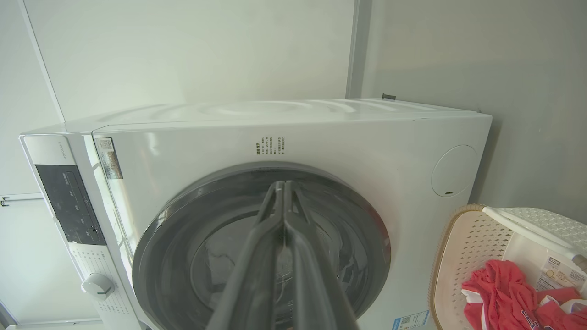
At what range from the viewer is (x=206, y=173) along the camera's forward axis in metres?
0.393

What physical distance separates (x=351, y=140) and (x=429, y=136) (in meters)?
0.156

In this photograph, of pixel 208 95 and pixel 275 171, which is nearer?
pixel 275 171

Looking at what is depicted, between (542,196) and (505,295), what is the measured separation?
0.606 feet

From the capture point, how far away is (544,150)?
371mm

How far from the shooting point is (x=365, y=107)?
0.535m

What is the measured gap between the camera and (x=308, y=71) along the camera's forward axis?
34.79 inches

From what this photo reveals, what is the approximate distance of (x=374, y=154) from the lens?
42.6 cm

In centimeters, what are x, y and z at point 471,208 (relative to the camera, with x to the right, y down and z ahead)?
(28.1, 4.3, 35.7)

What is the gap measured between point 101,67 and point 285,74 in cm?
63.8

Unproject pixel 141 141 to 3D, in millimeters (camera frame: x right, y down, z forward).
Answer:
(-245, -65, 358)

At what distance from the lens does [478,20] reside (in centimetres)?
46.5

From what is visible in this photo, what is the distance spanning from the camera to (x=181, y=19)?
2.449 feet

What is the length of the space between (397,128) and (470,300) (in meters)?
0.370

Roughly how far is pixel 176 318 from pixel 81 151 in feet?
1.191

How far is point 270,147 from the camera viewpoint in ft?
1.286

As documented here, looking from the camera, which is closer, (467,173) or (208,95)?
(467,173)

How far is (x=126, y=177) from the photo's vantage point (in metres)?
0.374

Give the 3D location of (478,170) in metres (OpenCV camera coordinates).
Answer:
(0.410, -0.026, 0.501)

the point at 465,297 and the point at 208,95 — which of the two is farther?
the point at 208,95

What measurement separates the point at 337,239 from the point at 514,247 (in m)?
0.331
